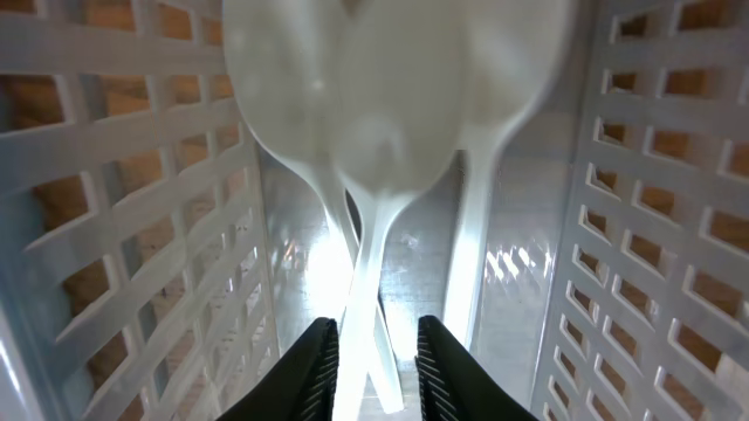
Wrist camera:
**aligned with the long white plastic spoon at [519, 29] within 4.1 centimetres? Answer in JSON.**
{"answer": false}

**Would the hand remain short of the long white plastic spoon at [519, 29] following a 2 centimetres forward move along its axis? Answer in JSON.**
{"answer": true}

